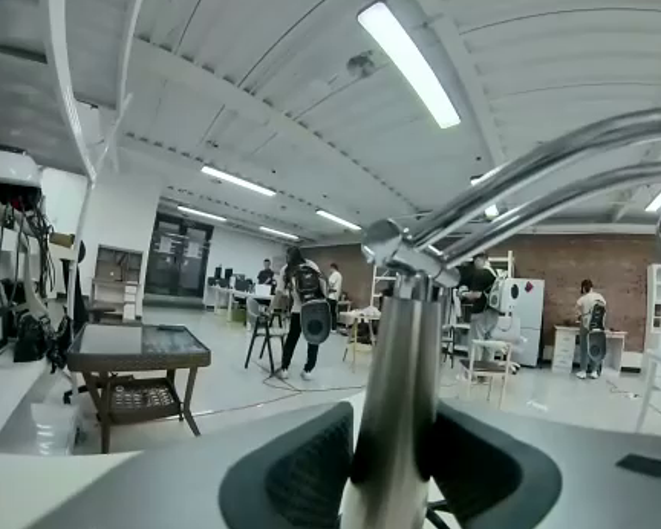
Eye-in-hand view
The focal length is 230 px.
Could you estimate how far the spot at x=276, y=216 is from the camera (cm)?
~523.7 cm.
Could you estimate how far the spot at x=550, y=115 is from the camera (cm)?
~139.5 cm.
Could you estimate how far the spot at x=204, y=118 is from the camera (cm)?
~261.2 cm.
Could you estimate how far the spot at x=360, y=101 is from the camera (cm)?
~209.8 cm.
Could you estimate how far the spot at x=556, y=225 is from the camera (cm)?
~292.6 cm.
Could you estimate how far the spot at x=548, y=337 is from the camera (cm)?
~279.3 cm.
